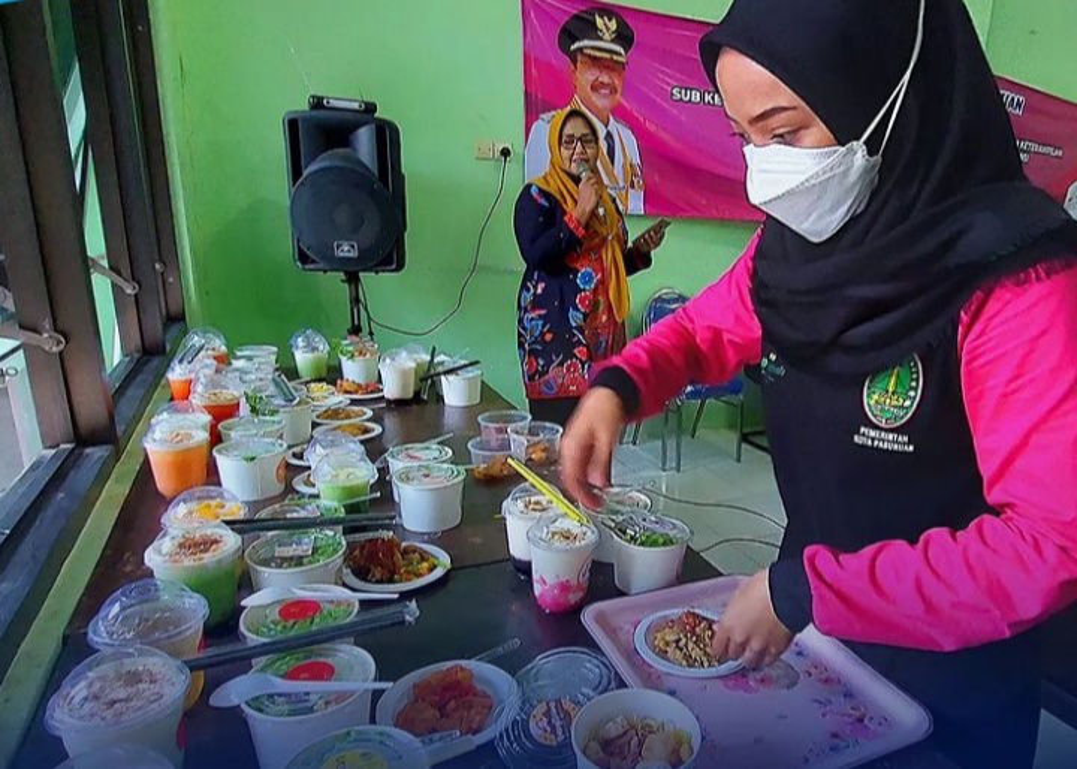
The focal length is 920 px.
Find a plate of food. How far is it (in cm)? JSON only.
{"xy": [450, 700], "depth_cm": 87.5}
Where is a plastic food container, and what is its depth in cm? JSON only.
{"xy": [121, 703], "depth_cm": 79.4}
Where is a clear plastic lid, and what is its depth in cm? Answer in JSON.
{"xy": [364, 750], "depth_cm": 75.4}
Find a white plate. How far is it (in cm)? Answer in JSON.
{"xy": [482, 681], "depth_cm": 90.7}
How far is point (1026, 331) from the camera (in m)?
0.795
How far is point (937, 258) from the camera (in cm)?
87.2
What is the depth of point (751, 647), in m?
0.853
